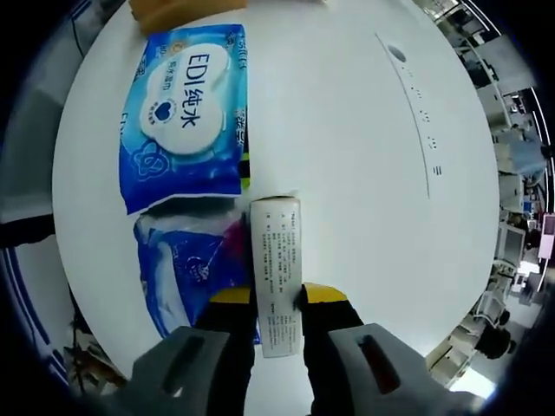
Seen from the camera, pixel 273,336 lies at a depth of 3.8 in.
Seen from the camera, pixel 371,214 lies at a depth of 6.9 in.
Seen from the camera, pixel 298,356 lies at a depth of 6.8 in.
